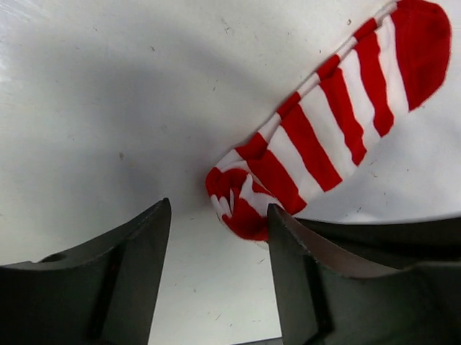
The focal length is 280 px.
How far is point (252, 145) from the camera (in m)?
0.165
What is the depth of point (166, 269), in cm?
18.7
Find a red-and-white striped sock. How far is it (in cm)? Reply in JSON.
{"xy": [391, 65], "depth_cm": 17.7}
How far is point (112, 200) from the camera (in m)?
0.144
